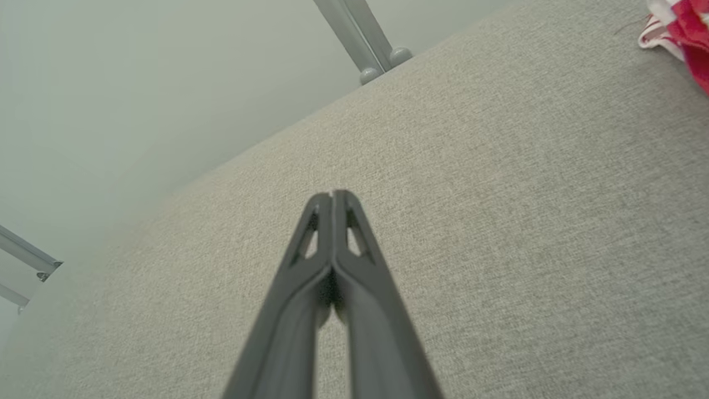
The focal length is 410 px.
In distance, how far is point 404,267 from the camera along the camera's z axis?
232mm

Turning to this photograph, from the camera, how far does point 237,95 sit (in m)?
0.736

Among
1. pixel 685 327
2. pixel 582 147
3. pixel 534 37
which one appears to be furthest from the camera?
pixel 534 37

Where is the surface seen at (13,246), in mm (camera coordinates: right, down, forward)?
(-810, 116, 910)

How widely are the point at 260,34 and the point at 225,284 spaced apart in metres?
0.500

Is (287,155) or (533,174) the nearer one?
(533,174)

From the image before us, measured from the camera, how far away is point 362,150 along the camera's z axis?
32.7 centimetres

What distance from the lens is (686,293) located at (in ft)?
0.537

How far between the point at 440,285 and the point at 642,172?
10.7 cm

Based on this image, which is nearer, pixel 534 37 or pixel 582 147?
pixel 582 147

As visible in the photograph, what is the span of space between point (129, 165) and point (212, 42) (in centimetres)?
33.2

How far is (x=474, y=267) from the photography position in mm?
212

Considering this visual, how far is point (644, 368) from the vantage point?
0.158 meters

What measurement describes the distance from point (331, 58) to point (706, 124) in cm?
58.5

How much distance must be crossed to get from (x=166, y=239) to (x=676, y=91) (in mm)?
423

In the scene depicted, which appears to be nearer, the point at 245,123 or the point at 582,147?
the point at 582,147

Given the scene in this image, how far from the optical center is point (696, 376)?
0.487 ft

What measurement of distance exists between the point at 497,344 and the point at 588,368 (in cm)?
3.4

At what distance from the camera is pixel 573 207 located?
0.206 metres

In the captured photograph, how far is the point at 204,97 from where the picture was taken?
0.732 meters

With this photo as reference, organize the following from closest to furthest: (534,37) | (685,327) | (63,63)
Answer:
(685,327) → (534,37) → (63,63)

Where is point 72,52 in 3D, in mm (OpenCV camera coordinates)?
(-490, -255, 655)

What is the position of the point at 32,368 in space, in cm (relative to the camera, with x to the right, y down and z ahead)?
(-32.9, 17.5, 40.0)
